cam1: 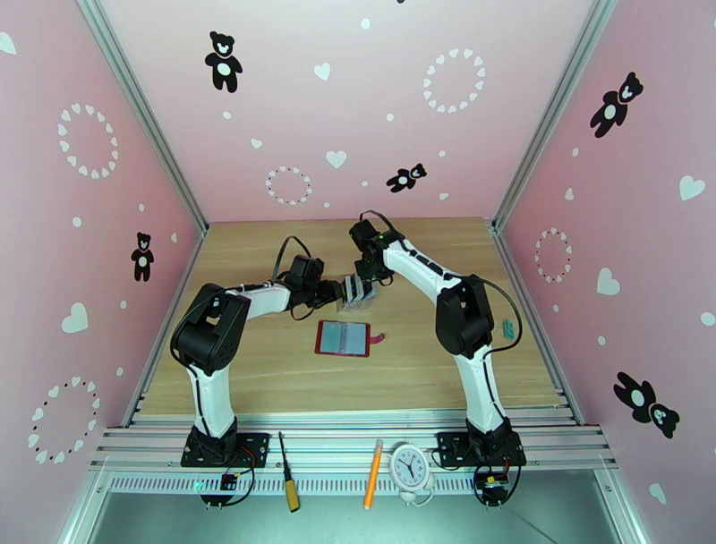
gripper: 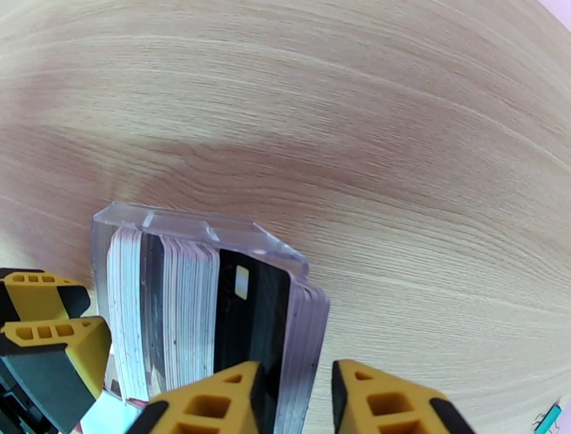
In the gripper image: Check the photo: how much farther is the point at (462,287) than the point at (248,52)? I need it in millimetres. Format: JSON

{"estimate_mm": 25}

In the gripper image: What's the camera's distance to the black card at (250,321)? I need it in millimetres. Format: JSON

{"estimate_mm": 100}

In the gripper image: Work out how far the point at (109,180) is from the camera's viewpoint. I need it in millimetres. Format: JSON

{"estimate_mm": 154}

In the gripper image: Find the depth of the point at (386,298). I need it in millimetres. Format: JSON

{"estimate_mm": 172}

